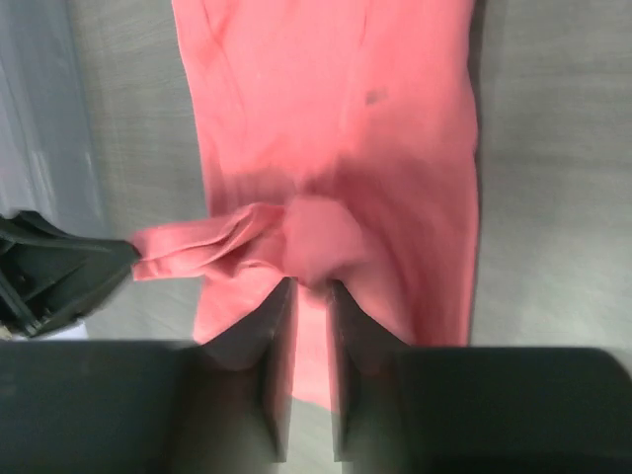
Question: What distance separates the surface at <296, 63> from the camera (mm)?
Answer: Roughly 241 millimetres from the viewpoint.

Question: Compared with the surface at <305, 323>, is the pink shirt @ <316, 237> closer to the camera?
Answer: Yes.

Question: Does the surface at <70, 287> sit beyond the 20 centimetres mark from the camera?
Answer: Yes.

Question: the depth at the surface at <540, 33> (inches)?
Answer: 6.7 inches or so.

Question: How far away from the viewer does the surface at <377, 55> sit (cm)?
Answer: About 19.5 centimetres.

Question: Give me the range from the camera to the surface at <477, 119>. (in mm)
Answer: That's 195 millimetres.

